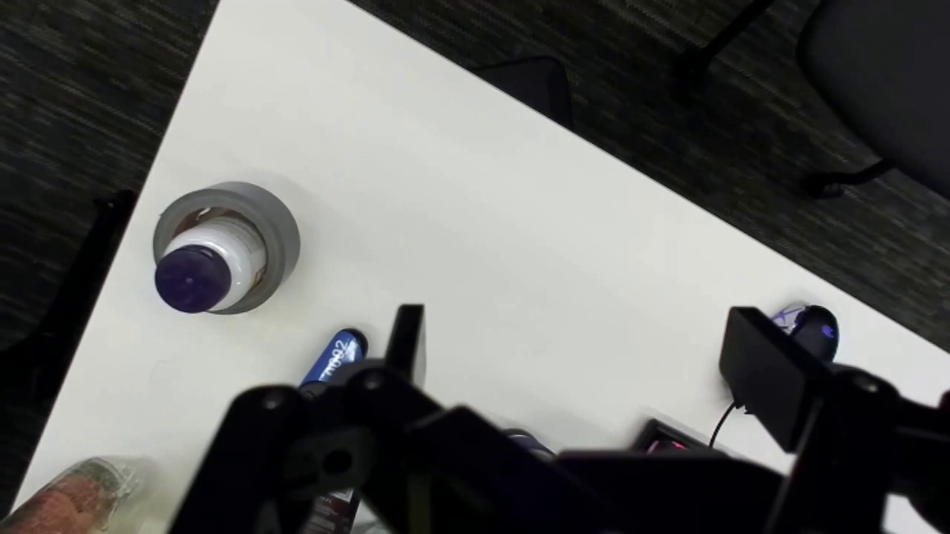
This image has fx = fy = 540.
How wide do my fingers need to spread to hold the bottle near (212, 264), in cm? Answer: 8.6 cm
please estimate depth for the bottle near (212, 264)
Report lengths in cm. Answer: 36.8 cm
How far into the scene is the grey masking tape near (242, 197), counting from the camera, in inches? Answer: 17.1 in
